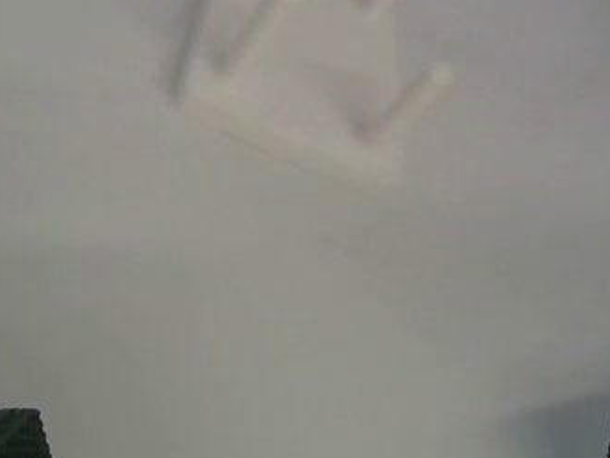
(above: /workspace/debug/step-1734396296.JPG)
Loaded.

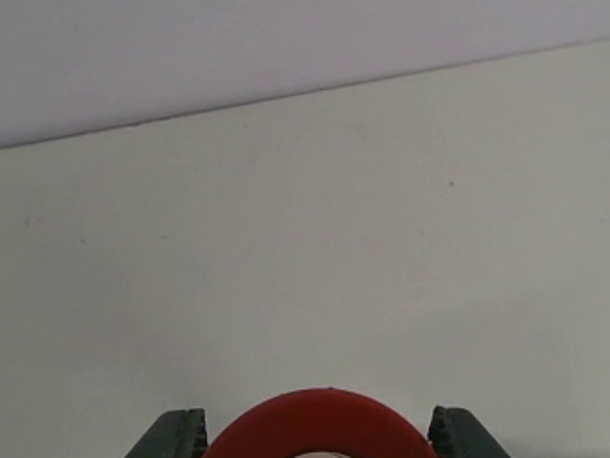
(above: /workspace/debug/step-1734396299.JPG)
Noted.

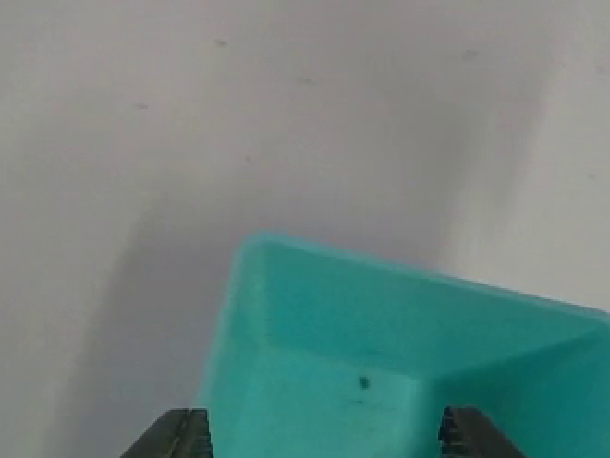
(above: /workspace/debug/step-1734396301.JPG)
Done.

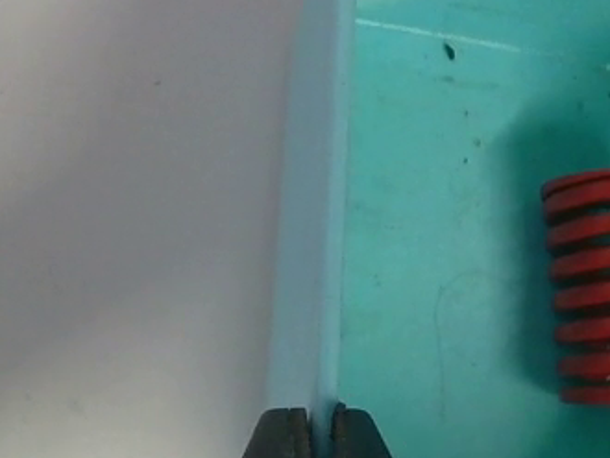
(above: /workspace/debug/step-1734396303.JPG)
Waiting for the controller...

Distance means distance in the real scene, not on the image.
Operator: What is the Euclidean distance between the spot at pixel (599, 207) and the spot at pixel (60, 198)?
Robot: Roughly 12.0 centimeters.
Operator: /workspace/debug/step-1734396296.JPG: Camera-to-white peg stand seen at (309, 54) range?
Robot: Roughly 38.7 centimeters.
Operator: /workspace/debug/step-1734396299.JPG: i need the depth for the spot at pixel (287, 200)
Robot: Roughly 24.5 centimeters.
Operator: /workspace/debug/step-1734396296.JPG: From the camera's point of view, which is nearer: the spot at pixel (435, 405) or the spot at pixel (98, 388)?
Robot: The spot at pixel (98, 388).
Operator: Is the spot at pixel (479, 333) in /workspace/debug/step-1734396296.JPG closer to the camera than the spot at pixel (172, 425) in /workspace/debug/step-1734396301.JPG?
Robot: Nope.
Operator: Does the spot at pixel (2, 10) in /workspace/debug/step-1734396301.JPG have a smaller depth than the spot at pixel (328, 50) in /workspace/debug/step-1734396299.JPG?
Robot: Nope.
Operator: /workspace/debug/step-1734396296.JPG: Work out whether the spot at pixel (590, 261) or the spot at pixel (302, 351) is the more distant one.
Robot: The spot at pixel (590, 261).
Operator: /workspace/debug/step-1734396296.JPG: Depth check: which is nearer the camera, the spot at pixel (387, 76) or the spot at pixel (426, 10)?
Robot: The spot at pixel (387, 76).
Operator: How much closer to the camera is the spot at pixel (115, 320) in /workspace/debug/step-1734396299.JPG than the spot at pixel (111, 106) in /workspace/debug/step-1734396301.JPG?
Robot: 7.5 centimeters.
